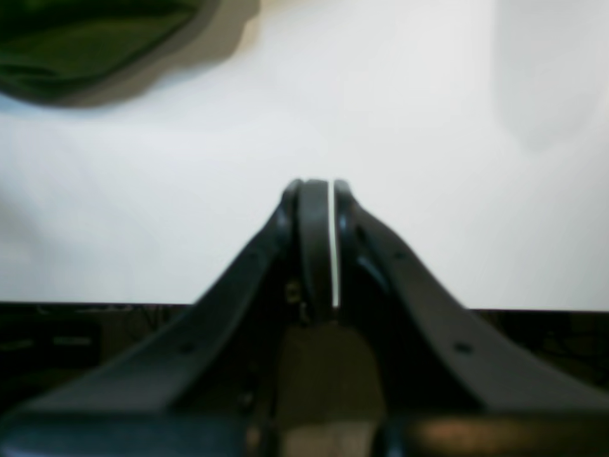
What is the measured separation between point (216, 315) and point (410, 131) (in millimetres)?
174

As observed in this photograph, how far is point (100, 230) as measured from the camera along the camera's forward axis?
0.667 ft

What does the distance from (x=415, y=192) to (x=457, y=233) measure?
0.117ft

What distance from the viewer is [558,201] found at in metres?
0.203

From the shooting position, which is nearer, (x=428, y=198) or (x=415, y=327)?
(x=415, y=327)

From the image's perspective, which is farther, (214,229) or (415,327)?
(214,229)

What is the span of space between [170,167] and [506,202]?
0.199 metres

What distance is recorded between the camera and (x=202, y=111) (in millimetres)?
202

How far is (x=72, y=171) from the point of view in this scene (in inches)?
7.96

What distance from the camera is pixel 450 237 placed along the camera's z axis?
0.665ft

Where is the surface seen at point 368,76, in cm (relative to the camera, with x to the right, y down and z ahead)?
(3.8, -8.9, 20.2)

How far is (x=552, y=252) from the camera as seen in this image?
8.01 inches

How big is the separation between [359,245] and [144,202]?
154 mm

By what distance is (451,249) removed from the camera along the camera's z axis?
20.3cm

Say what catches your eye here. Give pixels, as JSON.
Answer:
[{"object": "t-shirt", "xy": [50, 44]}]

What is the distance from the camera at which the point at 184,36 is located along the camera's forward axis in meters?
0.202

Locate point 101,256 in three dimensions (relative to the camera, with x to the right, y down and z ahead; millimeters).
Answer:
(-113, 16, 204)

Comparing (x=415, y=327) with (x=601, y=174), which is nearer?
(x=415, y=327)
